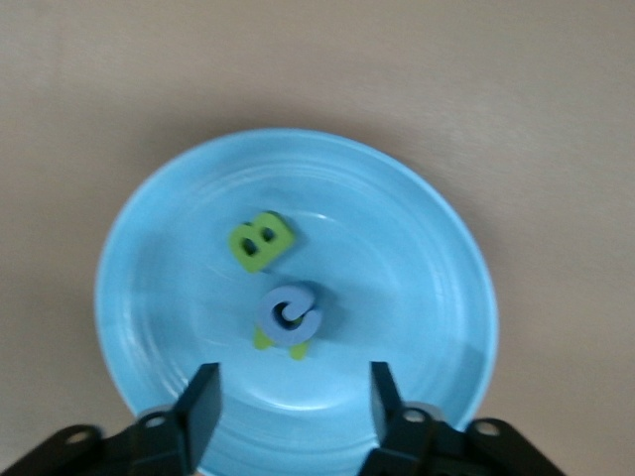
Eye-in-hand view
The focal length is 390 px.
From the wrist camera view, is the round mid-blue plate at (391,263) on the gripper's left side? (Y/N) N
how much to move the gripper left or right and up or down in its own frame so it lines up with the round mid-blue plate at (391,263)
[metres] Shift 0.05 metres right and 0.05 metres up.
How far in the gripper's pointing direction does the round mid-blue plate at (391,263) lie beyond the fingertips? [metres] About 0.03 metres along the axis.
